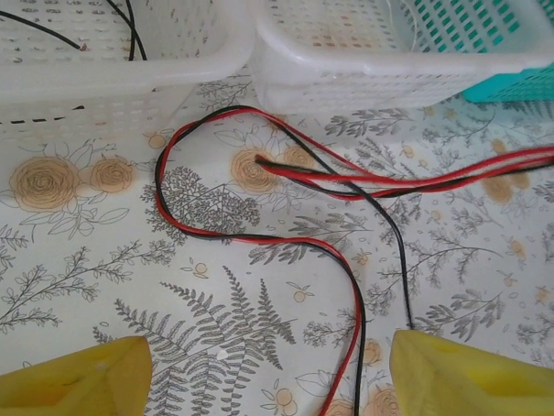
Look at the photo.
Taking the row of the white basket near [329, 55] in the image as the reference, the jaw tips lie below it.
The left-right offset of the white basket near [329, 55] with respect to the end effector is 0.035 meters to the right.
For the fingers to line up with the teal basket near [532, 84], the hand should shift 0.276 meters to the right.
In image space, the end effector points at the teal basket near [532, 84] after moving up.
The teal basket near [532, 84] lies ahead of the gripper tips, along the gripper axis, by 0.323 meters.
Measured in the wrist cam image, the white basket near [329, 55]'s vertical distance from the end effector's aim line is 0.068 meters up.
